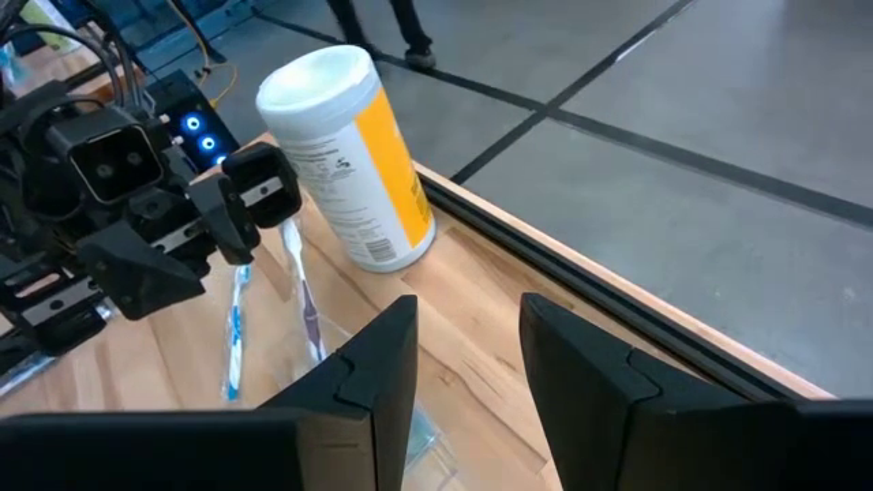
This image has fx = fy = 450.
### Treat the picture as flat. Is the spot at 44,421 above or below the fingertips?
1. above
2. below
2.

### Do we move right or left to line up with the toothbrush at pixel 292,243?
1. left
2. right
1.

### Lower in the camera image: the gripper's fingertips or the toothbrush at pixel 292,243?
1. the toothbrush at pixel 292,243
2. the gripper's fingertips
2.

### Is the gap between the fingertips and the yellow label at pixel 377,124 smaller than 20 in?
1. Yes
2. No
1.

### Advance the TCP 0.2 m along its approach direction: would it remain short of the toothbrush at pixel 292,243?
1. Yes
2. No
1.

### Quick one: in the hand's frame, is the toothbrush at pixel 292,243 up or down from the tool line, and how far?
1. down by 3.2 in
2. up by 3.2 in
1.

